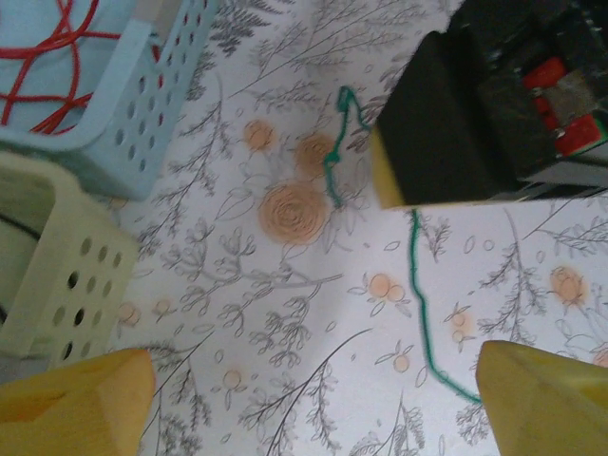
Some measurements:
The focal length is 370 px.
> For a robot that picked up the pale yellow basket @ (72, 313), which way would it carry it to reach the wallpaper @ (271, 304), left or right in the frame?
right
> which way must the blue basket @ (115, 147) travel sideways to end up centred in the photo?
right
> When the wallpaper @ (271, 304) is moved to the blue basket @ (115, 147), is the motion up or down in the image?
up
